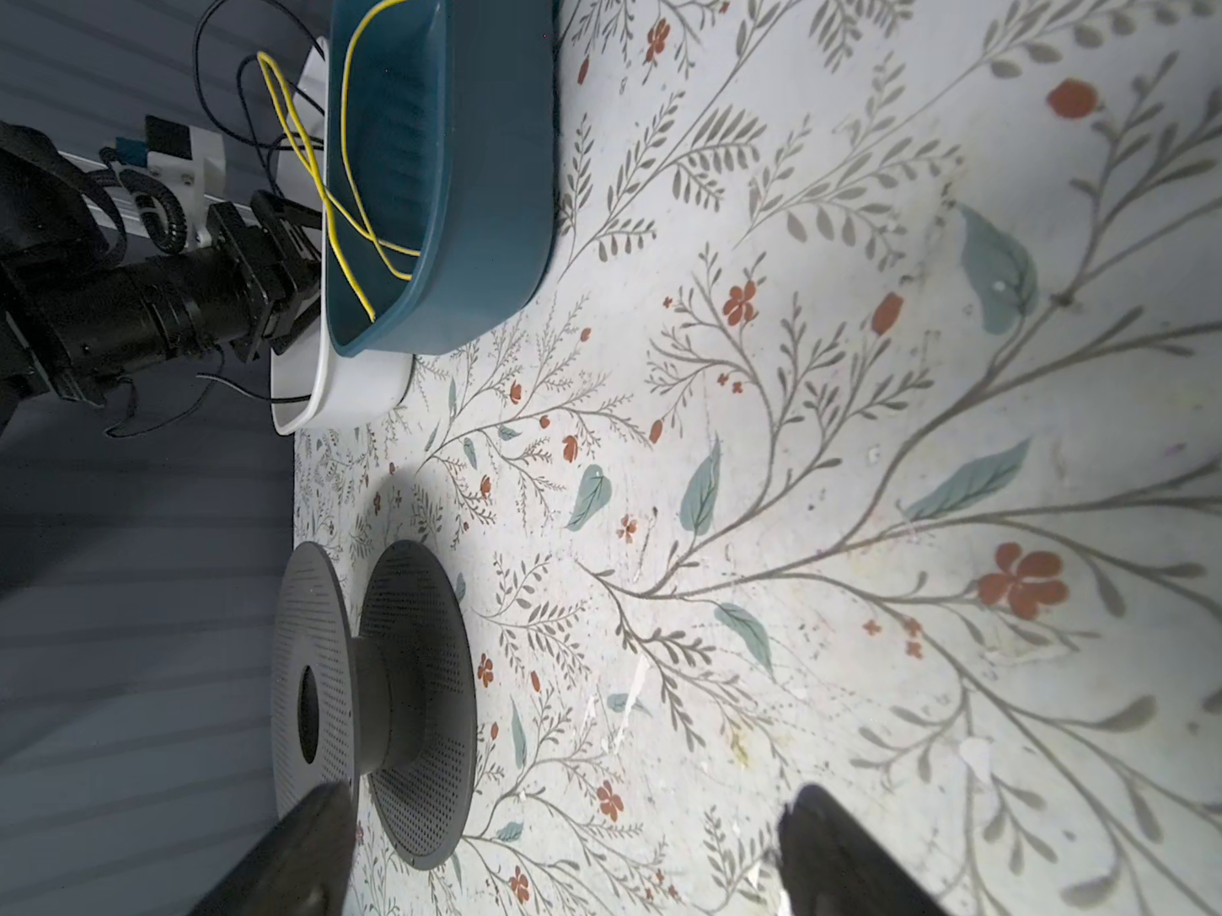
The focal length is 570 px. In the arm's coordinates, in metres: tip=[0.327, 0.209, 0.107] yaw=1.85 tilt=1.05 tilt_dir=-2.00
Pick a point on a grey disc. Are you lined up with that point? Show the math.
Grey disc: at (410, 605)
Where the gripper would land, going straight down: (849, 724)
Error right in the image ≈ -0.297 m
Error up in the image ≈ 0.019 m
Image right, in the arm's axes = (cos(yaw), sin(yaw)) = (cos(1.85), sin(1.85)) = (-0.276, 0.961)
Image up, in the arm's axes = (-sin(yaw), cos(yaw)) = (-0.961, -0.276)
Move = error right × image right + error up × image up = -0.297 × (-0.276, 0.961) + 0.019 × (-0.961, -0.276) = (0.064, -0.291) m
New position = tip + move = (0.327, 0.209) + (0.064, -0.291) = (0.391, -0.082) m
Length of the move = √(0.064² + (-0.291)²) = 0.298 m
Lined up (within 0.02 m)? 0.298 ≥ 0.02, so no
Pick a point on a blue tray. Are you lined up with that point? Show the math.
Blue tray: at (449, 110)
Where the gripper would land, going straight down: (849, 724)
Error right in the image ≈ -0.102 m
Error up in the image ≈ 0.202 m
Image right, in the arm's axes = (cos(yaw), sin(yaw)) = (cos(1.85), sin(1.85)) = (-0.276, 0.961)
Image up, in the arm's axes = (-sin(yaw), cos(yaw)) = (-0.961, -0.276)
Move = error right × image right + error up × image up = -0.102 × (-0.276, 0.961) + 0.202 × (-0.961, -0.276) = (-0.166, -0.154) m
New position = tip + move = (0.327, 0.209) + (-0.166, -0.154) = (0.161, 0.055) m
Length of the move = √((-0.166)² + (-0.154)²) = 0.226 m
Lined up (within 0.02 m)? 0.226 ≥ 0.02, so no
